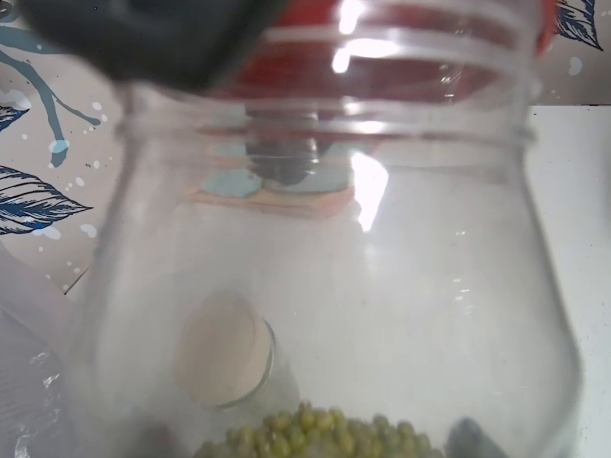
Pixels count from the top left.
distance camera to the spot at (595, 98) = 590 mm
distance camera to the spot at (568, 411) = 307 mm
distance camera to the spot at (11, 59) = 513 mm
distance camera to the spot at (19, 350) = 192 mm
